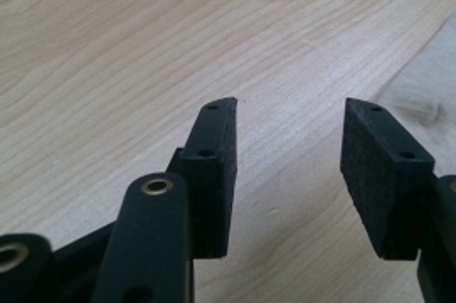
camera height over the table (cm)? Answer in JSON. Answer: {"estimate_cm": 13.8}
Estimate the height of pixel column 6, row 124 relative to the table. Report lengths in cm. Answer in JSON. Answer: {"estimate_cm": 0.0}
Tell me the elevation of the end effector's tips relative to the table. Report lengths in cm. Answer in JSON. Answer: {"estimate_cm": 3.9}
